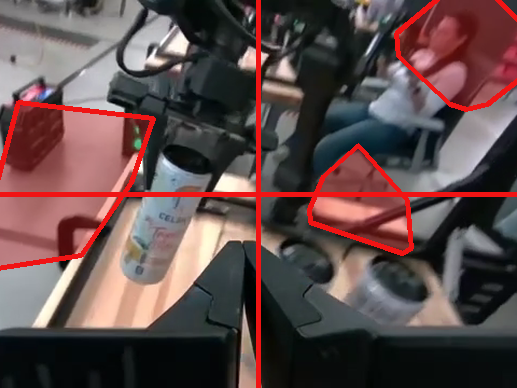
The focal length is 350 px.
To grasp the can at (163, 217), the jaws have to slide left.
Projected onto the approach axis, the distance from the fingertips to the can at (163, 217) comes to 23 centimetres.
